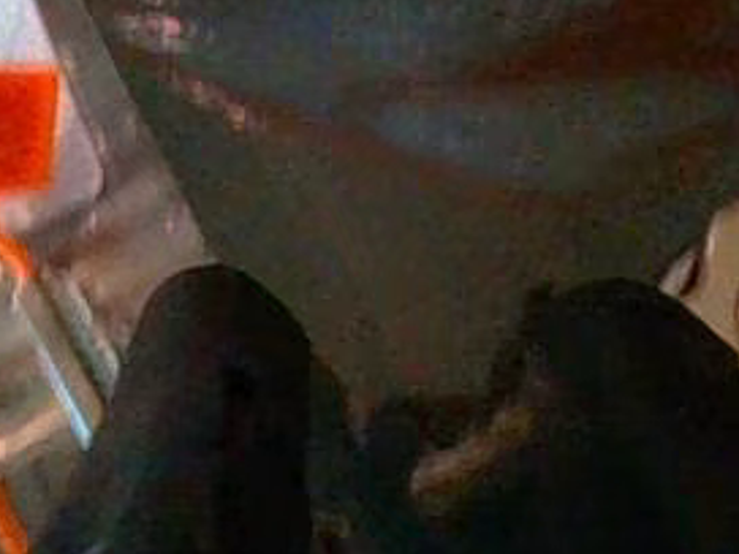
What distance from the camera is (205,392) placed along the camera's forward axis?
0.08 m

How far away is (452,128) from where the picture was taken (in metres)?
0.13

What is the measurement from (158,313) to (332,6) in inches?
1.92

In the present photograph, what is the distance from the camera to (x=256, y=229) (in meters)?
0.12

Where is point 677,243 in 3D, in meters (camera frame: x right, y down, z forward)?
(0.033, -0.004, 0.120)

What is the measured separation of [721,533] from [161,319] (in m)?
0.05

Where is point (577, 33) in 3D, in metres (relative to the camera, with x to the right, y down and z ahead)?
(0.024, -0.028, 0.128)

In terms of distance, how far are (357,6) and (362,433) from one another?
51 millimetres

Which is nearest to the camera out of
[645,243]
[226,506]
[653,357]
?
[226,506]

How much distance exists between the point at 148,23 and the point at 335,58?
23 millimetres

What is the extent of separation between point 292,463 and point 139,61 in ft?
0.21

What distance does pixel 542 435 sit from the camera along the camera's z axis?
0.10 meters

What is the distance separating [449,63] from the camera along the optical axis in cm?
12.8

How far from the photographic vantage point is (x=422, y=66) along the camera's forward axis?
0.13 meters

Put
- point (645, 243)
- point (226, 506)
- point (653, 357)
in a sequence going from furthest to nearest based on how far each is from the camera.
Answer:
point (645, 243)
point (653, 357)
point (226, 506)

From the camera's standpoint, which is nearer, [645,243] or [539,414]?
[539,414]

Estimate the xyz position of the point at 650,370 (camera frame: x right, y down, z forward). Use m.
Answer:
(0.022, 0.007, 0.086)

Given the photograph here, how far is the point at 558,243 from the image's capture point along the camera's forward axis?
0.12 meters

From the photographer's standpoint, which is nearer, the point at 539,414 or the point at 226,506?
the point at 226,506

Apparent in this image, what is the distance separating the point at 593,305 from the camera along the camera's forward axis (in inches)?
4.00

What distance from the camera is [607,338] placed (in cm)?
9.5
